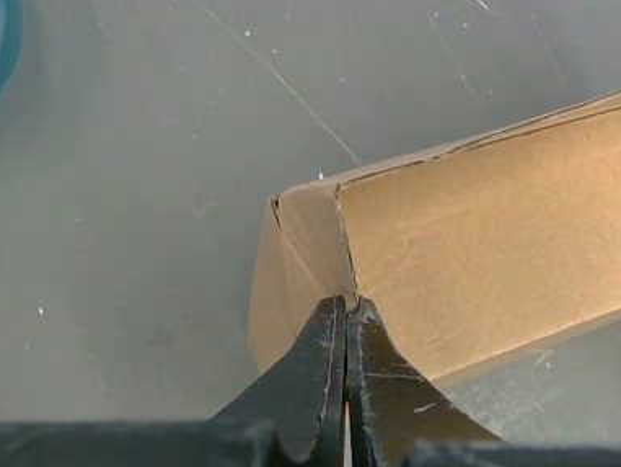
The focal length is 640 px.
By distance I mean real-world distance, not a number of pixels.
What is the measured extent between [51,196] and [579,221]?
27.7 cm

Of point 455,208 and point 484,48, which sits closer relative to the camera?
point 455,208

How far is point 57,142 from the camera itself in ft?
1.194

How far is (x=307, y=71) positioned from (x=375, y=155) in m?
0.070

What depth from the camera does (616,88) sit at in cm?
43.1

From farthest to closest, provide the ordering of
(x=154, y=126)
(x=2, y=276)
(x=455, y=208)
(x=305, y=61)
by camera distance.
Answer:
(x=305, y=61), (x=154, y=126), (x=2, y=276), (x=455, y=208)

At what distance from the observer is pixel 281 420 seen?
0.081m

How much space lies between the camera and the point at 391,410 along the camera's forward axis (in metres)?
0.083

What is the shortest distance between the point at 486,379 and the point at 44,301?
241 millimetres

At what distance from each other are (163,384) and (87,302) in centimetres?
5.9

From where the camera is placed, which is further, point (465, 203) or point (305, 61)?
point (305, 61)

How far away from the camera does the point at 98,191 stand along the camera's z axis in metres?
0.358

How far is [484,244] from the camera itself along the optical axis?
18.1 centimetres

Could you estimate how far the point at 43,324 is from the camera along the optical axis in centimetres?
33.1

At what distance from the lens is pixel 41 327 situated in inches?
13.00

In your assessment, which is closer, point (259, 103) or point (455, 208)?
point (455, 208)

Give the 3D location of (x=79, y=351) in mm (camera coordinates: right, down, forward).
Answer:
(-117, 60, 329)

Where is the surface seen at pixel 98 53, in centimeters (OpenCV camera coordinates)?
(-12.6, -10.8, 38.6)

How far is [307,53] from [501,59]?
13.3 centimetres

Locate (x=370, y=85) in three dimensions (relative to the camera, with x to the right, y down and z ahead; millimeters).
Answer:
(39, -94, 404)

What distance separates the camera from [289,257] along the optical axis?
0.576ft

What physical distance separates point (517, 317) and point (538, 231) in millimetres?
28

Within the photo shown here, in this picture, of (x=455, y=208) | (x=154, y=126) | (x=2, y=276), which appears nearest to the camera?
(x=455, y=208)
